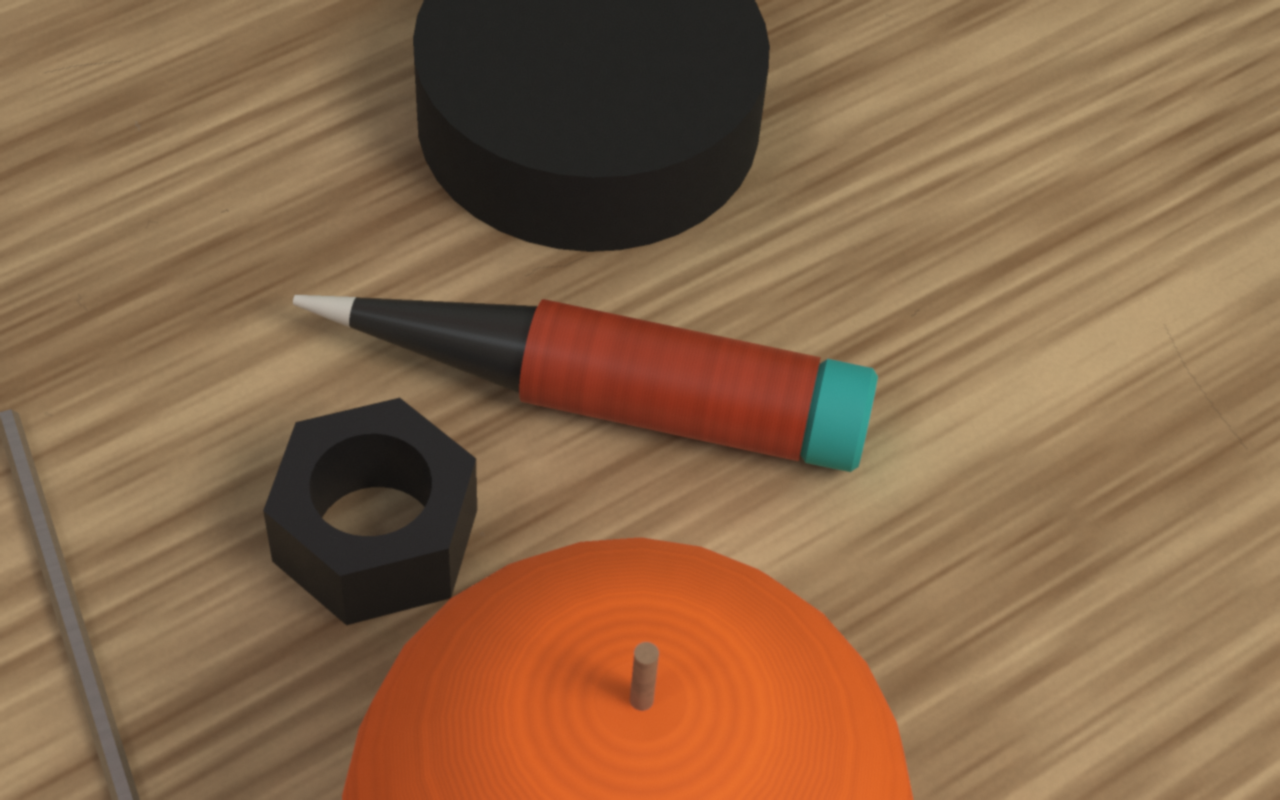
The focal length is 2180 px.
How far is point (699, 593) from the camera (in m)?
0.237
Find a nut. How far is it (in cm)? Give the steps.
Location: (357, 464)
Opposite edges: (268, 536), (476, 486)
Apparent size = sqrt((476 - 268)^2 + (536 - 486)^2) = 214 px
True size: about 2.9 cm
Depth = focal length * true size / apparent size = 2180 * 2.9 / 214 = 29.5 cm
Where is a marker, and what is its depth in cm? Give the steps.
Location: (635, 372)
Opposite edges: (293, 300), (868, 421)
Apparent size = sqrt((868 - 293)^2 + (421 - 300)^2) = 588 px
True size: about 8.6 cm
Depth = focal length * true size / apparent size = 2180 * 8.6 / 588 = 31.9 cm
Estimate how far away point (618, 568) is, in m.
0.240
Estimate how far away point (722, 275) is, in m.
0.336
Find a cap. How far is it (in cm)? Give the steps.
Location: (590, 113)
Opposite edges: (418, 126), (760, 126)
Apparent size = 760 - 418 = 342 px
True size: about 5.3 cm
Depth = focal length * true size / apparent size = 2180 * 5.3 / 342 = 33.8 cm
